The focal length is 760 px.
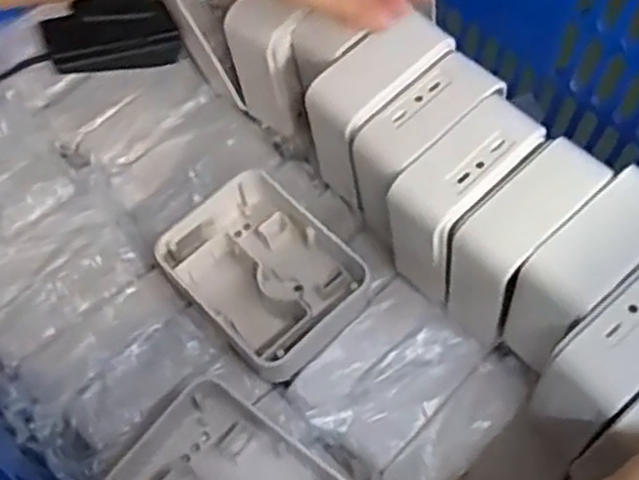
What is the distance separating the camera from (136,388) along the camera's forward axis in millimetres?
505

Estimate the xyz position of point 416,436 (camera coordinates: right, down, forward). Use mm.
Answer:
(63, 128, 498)

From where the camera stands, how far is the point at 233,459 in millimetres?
486

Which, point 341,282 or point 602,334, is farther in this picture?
point 341,282

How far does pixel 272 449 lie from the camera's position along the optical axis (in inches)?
19.22

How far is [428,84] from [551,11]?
0.12 m

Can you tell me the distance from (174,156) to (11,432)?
0.770 feet

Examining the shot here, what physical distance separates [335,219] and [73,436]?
237 millimetres

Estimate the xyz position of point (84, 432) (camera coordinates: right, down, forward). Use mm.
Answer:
(-153, 126, 499)

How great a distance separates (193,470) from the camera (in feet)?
1.58

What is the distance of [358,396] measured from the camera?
508 mm

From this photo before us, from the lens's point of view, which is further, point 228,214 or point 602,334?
point 228,214

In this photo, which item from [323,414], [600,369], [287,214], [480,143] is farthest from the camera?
[287,214]

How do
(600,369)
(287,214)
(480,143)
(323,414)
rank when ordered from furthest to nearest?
(287,214)
(323,414)
(480,143)
(600,369)

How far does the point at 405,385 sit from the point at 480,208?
0.14 meters

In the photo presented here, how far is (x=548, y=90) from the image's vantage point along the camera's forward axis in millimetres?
557

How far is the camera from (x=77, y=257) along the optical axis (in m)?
0.55

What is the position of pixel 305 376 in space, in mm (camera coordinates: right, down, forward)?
(-10, 93, 521)

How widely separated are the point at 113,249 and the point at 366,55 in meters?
0.23

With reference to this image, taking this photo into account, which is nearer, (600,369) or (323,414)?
(600,369)

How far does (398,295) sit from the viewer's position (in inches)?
21.34

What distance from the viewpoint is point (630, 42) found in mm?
478

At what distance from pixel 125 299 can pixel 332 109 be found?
0.665 ft
